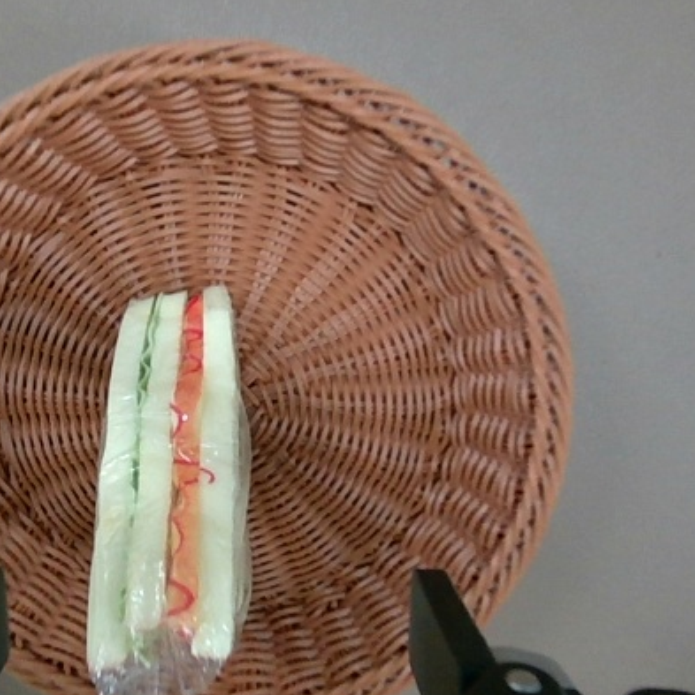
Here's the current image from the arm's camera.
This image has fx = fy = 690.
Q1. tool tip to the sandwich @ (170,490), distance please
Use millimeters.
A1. Distance is 80 millimeters.

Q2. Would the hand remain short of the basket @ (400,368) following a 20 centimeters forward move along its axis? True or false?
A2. False

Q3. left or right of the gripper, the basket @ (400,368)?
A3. The answer is right.

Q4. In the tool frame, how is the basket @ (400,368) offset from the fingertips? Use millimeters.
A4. Shift 75 millimeters to the right, 22 millimeters up and 157 millimeters forward.

